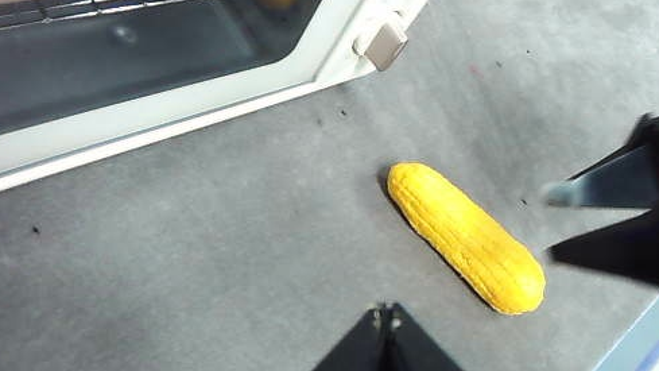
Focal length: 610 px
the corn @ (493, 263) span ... 5.3 inches
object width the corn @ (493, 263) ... 1.7 inches
